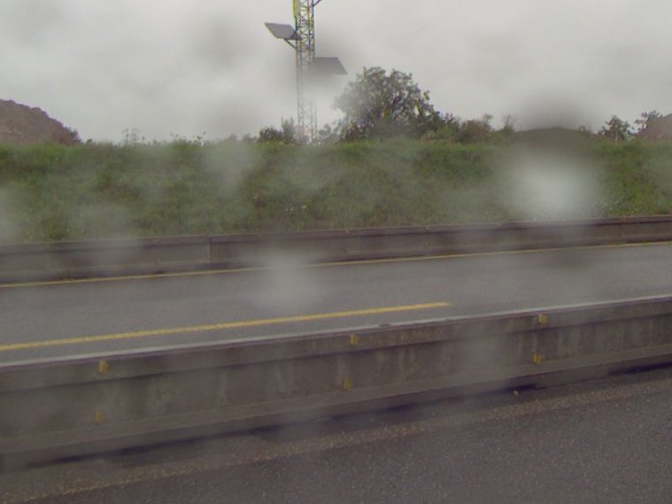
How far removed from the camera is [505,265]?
4.85 metres

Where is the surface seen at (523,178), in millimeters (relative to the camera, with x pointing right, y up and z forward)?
(5418, 2046, 24965)

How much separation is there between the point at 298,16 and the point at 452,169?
45.9 feet

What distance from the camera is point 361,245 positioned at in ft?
45.5

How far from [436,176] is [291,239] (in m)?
10.9

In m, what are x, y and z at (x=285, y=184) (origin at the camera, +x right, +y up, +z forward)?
(-1.21, 1.58, 21.08)

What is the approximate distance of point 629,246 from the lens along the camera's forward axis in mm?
4673

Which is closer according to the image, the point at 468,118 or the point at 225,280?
the point at 225,280

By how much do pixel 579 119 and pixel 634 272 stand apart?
46.7 metres

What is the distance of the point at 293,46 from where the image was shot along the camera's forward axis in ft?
116

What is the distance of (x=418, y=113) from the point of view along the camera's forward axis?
78.7 meters

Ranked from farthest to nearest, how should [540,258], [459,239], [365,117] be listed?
1. [365,117]
2. [459,239]
3. [540,258]

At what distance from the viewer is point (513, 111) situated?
47043 mm

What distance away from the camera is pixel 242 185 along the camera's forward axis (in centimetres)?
2066

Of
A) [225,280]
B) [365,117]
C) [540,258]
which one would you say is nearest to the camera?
[540,258]

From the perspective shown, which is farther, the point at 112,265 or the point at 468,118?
the point at 468,118

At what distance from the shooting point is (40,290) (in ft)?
34.1

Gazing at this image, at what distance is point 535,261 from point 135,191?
51.6ft

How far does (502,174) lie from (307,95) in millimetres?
13107

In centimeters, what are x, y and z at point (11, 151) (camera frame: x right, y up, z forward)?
(-730, 219, 1960)

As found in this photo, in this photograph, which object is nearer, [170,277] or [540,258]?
[540,258]

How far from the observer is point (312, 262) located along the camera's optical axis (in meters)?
12.9

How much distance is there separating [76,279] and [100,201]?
755 centimetres
